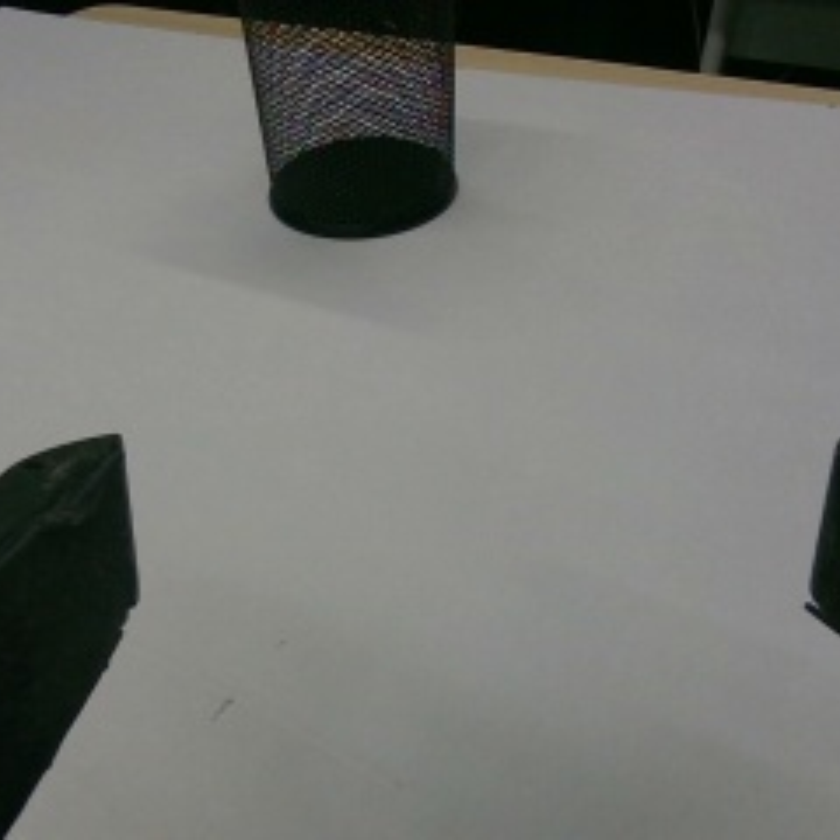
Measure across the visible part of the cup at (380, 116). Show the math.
True size ~ 7.5 cm
Edge pixels: (259, 120), (452, 115)
Size in pixels = sqrt((452 - 259)**2 + (120 - 115)**2) = 193 px
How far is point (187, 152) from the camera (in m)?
0.381
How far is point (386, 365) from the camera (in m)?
0.251
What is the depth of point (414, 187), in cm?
30.5
